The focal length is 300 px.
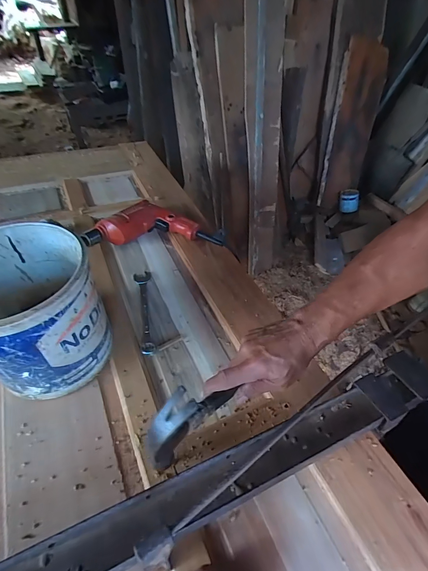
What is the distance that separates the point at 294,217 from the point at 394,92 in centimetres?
99.5

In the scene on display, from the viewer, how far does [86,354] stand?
16.95 inches

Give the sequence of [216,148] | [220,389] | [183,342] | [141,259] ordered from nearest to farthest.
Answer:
[220,389] < [183,342] < [141,259] < [216,148]

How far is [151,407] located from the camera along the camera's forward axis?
1.442 feet

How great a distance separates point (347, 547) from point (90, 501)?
30.7cm

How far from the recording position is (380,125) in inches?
77.03

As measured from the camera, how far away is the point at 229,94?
1177mm

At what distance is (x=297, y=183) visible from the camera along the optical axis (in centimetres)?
204.8

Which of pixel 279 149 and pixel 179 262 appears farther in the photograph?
pixel 279 149

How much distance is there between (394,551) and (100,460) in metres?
0.364

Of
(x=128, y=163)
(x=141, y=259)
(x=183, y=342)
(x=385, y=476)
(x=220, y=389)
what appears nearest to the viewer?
(x=220, y=389)

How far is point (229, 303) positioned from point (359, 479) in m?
0.332

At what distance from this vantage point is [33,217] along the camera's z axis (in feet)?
2.560

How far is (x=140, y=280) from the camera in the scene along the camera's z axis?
62.9 centimetres

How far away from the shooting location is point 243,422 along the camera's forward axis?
0.434m

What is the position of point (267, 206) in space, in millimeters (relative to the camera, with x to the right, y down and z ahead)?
(257, -381, 1457)

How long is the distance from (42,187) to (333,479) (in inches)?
38.38

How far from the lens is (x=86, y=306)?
0.395 meters

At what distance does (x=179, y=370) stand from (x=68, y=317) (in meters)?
0.198

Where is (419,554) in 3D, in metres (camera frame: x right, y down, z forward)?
(0.234, 0.307, 0.347)

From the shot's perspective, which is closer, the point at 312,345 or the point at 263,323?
the point at 312,345

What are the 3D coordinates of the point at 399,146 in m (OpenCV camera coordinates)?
(1.203, -0.901, 1.970)

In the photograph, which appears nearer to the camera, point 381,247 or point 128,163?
point 381,247
